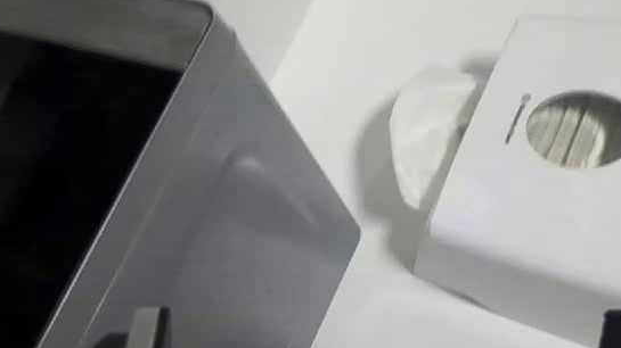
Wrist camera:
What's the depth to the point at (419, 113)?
26.5 in

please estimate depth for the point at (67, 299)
13.8 in

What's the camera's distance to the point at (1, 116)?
16.8 in

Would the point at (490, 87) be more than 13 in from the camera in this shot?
Yes

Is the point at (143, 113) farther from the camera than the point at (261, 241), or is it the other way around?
The point at (261, 241)

